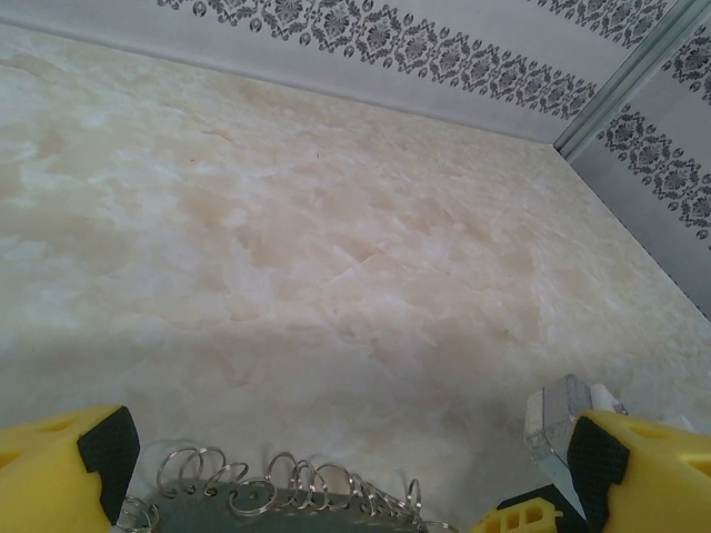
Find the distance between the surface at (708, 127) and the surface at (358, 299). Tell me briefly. ~651 mm
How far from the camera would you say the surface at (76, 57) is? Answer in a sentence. The camera is 382 mm from the surface at (76, 57).
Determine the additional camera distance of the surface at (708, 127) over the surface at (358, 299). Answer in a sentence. My estimate is 305 mm.
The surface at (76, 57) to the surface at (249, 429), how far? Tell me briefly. Looks like 362 mm.
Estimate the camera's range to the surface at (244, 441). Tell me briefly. About 234 mm from the camera.
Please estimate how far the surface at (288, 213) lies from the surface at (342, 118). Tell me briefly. Estimated: 200 mm.
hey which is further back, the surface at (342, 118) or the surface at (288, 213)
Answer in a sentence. The more distant is the surface at (342, 118).
